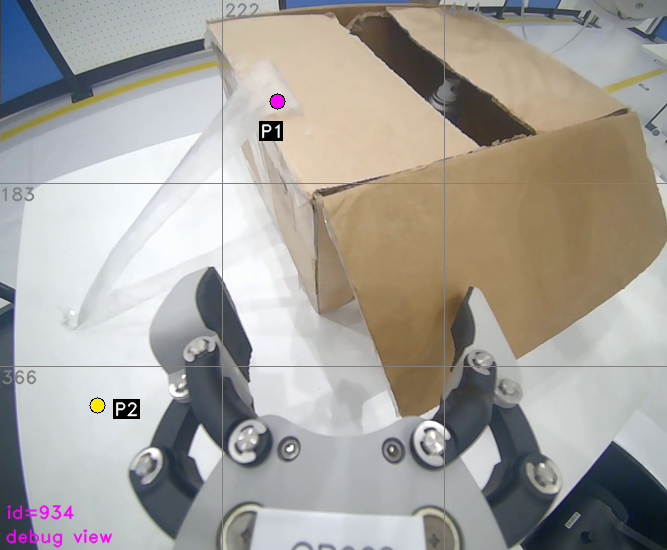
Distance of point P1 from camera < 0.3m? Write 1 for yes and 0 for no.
1

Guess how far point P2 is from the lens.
Approx. 0.206m.

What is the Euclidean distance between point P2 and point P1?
Approx. 0.289m.

